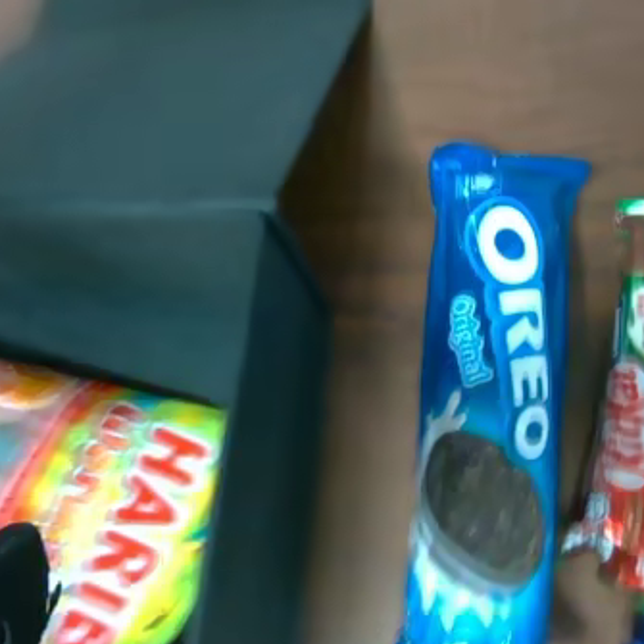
Q: What distance separates the Oreo pack at [500, 483] from the camera?
A: 0.18 metres
B: 0.09 metres
A: A
Q: Which way is the Oreo pack at [500, 483] from the fingertips, left or right, and how far?
A: left by 0.05 metres
B: right by 0.05 metres
A: B
